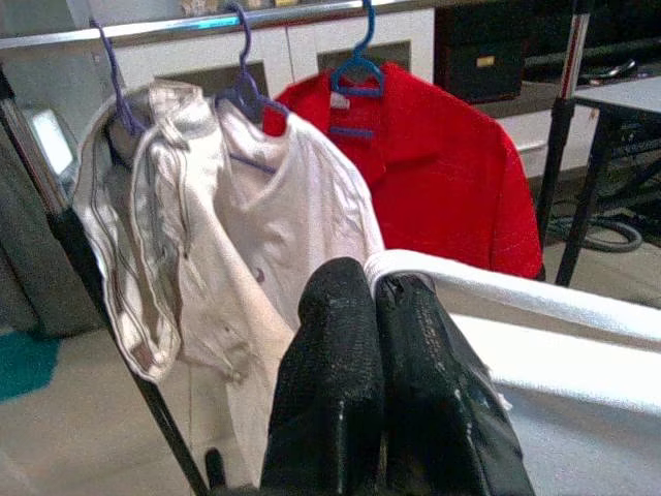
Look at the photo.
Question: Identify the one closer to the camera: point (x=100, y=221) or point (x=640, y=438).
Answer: Point (x=640, y=438).

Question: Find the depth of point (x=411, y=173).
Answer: Roughly 511 millimetres.

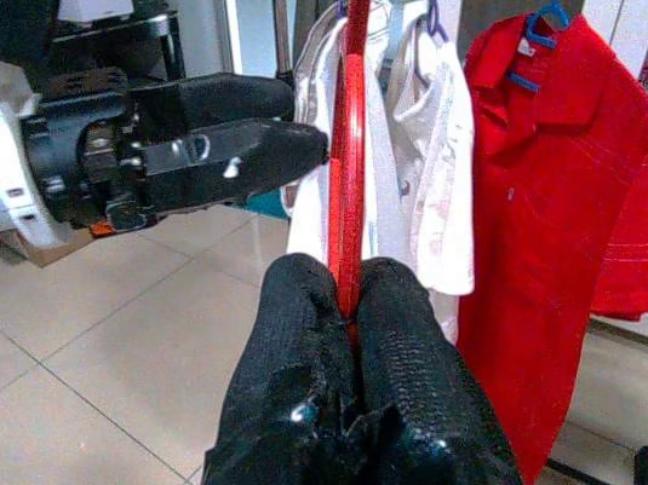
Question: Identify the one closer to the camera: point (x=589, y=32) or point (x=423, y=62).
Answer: Point (x=589, y=32).

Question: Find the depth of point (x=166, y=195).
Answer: Roughly 164 millimetres.

